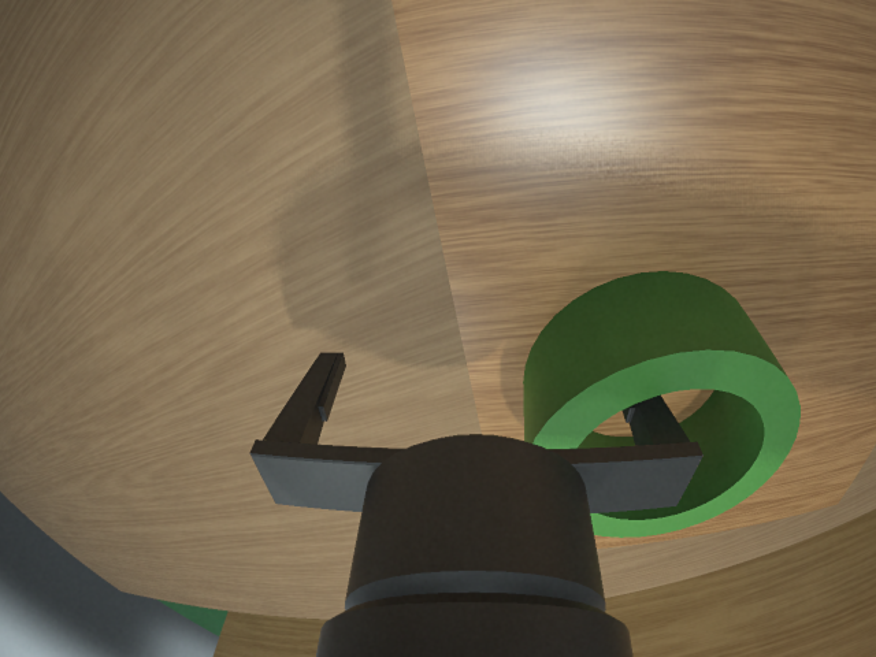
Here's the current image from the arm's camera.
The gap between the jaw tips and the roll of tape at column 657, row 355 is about 64 mm.
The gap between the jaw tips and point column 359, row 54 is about 111 mm.
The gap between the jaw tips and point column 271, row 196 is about 97 mm.
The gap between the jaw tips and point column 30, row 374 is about 348 mm.
